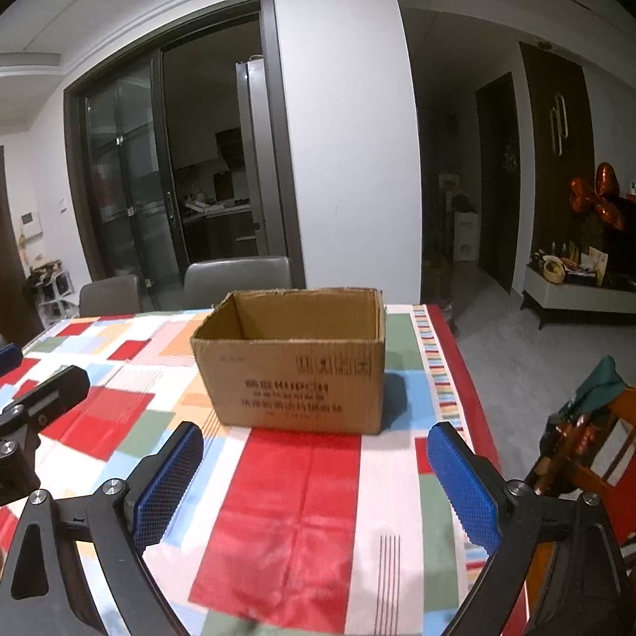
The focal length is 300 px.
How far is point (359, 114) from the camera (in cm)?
108.3
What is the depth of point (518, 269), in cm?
218.7
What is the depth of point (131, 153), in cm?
135.5
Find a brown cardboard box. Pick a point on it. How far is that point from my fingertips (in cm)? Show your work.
Where the fingertips would meet: at (317, 420), depth ≈ 12.9 cm
Brown cardboard box: at (282, 358), depth ≈ 33.6 cm
Ahead = object depth - fingertip depth = 33.6 - 12.9 = 20.7 cm
Right of the fingertips ≈ -3.8 cm
Down from the fingertips ≈ -1.2 cm
Total distance = √(ahead² + right² + down²) = √(20.7² + (-3.8)² + (-1.2)²) = 21.1 cm
